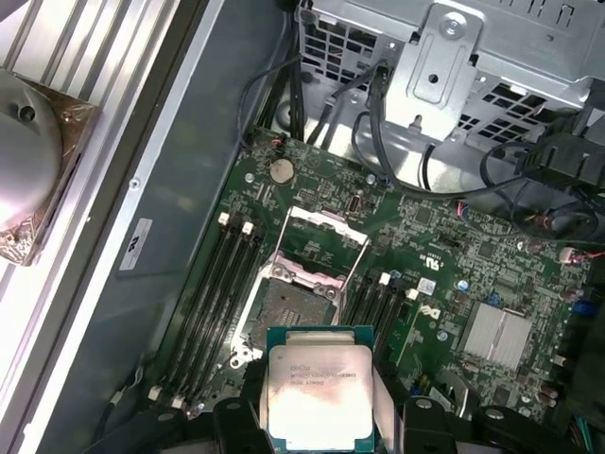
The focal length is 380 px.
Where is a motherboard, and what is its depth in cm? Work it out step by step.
Location: (314, 241)
Edge pixels: (196, 259), (556, 397)
Size in pixels = sqrt((556 - 196)**2 + (397 - 259)**2) = 386 px
True size ~ 30.8 cm
Distance = focal length * true size / size in pixels = 380 * 30.8 / 386 = 30.3 cm
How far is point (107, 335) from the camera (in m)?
0.214
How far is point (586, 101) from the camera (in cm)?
23.1
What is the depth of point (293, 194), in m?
0.314
